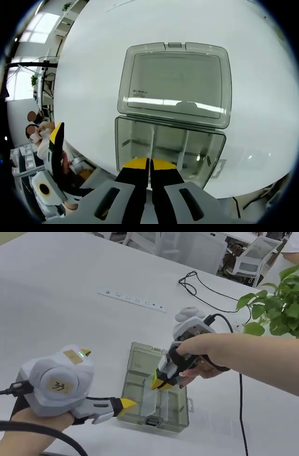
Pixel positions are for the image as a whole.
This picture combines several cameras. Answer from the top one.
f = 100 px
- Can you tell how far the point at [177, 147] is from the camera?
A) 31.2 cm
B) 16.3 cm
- B)
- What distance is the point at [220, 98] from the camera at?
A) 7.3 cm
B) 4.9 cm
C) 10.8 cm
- C)
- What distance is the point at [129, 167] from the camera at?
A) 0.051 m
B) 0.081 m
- B)
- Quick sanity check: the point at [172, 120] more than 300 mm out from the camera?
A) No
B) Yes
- A)
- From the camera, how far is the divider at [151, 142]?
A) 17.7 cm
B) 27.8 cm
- A)
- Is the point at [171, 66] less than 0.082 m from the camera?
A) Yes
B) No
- B)
